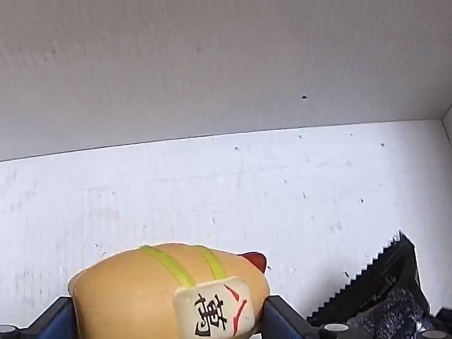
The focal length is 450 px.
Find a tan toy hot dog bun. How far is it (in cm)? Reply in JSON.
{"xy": [165, 312], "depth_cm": 13.0}
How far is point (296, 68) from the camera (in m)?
0.193
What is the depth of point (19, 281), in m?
0.210
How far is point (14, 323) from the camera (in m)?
0.201
